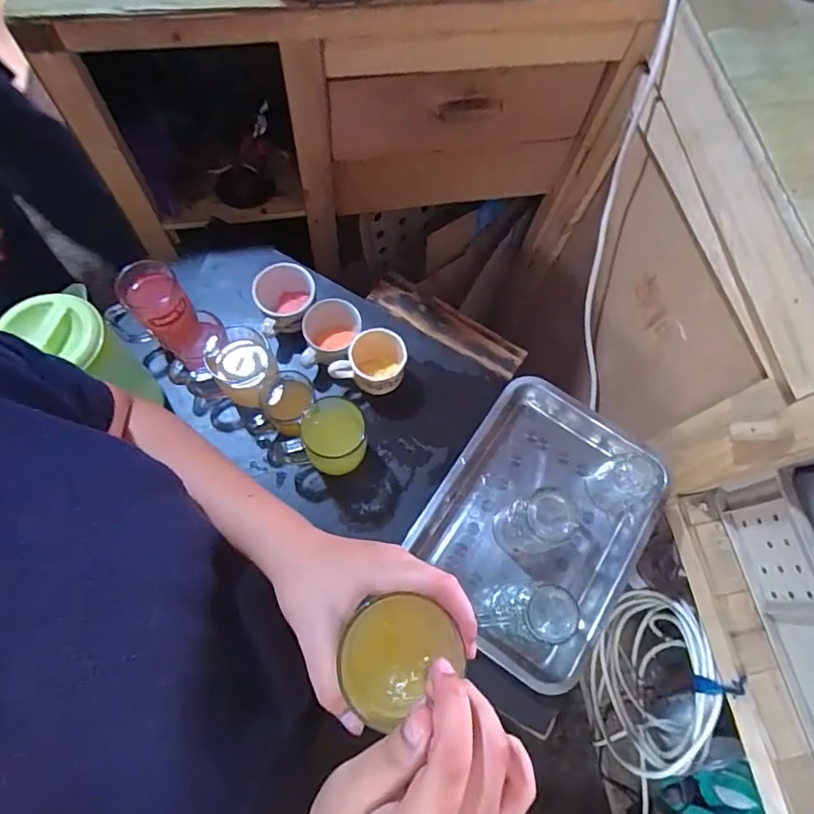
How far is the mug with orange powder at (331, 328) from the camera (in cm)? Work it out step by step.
Endpoints: (329, 298), (329, 364)
Real size ≈ 9.6 cm
Size in the image = 364 − 298 = 66 px
Focal length ≈ 510 px
Depth = focal length × real size / size in the image = 510 × 9.6 / 66 = 74.2 cm
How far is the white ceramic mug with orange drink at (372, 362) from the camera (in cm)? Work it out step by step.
Endpoints: (332, 362), (395, 389)
Real size ≈ 9.6 cm
Size in the image = √((395 − 332)² + (389 − 362)²) = 69 px
Depth = focal length × real size / size in the image = 510 × 9.6 / 69 = 71.0 cm
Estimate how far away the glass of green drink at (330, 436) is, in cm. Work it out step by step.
Endpoints: (334, 396), (334, 476)
Real size ≈ 10.2 cm
Size in the image = 476 − 396 = 80 px
Depth = focal length × real size / size in the image = 510 × 10.2 / 80 = 65.0 cm
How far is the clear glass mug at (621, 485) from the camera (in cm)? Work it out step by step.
Endpoints: (594, 504), (649, 460)
Real size ≈ 9.4 cm
Size in the image = √((649 − 594)² + (504 − 460)²) = 70 px
Depth = focal length × real size / size in the image = 510 × 9.4 / 70 = 68.5 cm
